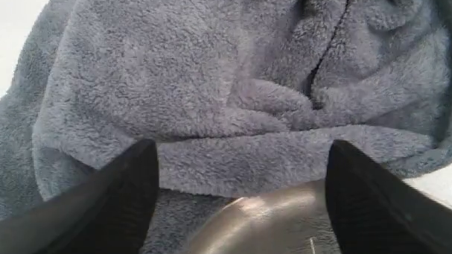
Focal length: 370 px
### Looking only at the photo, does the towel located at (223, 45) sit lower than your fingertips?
No.

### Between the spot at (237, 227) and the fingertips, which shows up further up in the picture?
In the picture, the fingertips appear further up.

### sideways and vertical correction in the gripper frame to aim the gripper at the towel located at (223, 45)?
The gripper should go 9 millimetres to the left and 23 millimetres up.

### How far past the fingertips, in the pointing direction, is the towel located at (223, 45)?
92 millimetres ahead.

